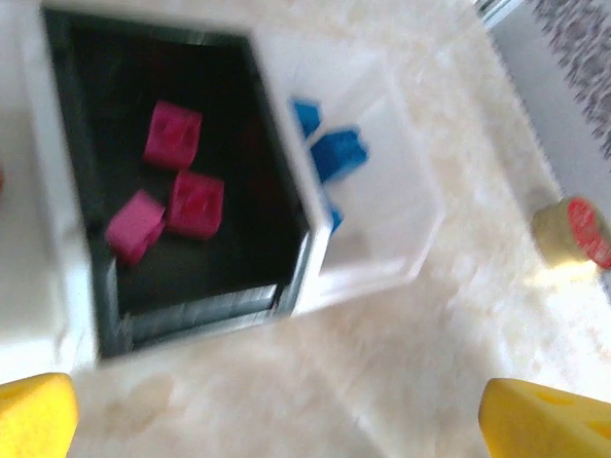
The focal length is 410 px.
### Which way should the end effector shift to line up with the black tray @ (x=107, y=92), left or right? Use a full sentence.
To reach the black tray @ (x=107, y=92), the hand has to go left.

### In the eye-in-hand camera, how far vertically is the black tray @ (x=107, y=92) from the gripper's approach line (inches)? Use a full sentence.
In gripper coordinates, the vertical delta from the gripper's pointing axis to the black tray @ (x=107, y=92) is 1.9 inches up.

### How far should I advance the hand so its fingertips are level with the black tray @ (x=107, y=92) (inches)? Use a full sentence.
Projected onto the approach axis, the distance from the fingertips to the black tray @ (x=107, y=92) comes to 8.2 inches.

